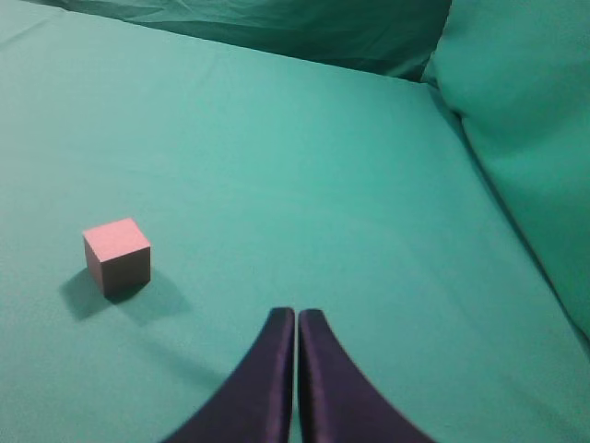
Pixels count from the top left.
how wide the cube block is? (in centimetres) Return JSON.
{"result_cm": 4.2}

